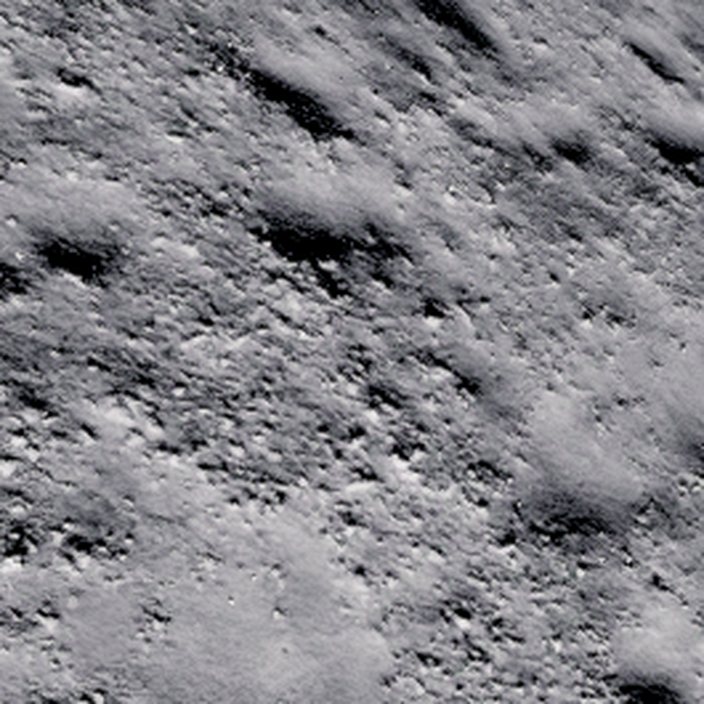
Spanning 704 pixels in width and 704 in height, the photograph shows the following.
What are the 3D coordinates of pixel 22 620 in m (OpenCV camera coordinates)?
(-1.30, 1.05, 3.13)

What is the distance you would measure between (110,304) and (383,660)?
214 cm

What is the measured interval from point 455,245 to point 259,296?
5.23 ft

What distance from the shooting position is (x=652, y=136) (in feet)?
25.1

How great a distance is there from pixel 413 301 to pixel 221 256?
121 cm

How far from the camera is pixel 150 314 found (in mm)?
4205

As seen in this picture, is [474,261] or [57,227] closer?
[57,227]

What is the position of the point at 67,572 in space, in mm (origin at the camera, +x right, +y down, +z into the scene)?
(-1171, 908, 3317)

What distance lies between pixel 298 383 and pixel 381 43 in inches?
117

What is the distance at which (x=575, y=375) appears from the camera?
221 inches

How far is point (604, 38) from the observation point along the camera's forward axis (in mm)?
8039

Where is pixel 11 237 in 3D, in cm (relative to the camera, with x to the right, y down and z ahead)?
(-159, -50, 404)

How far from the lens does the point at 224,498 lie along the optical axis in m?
3.87

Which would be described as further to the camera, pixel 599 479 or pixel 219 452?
pixel 599 479

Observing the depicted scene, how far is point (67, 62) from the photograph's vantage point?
479 centimetres

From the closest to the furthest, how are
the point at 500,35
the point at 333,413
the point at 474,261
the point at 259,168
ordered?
the point at 333,413, the point at 259,168, the point at 474,261, the point at 500,35

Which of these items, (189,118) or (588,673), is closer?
(588,673)

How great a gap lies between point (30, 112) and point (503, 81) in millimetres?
3725

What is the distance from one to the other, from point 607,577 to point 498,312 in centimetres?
177

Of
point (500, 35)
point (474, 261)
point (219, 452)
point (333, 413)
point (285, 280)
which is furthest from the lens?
point (500, 35)

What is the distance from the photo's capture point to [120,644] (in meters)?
3.27

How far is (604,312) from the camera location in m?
6.12

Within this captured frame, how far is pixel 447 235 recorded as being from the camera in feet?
18.6
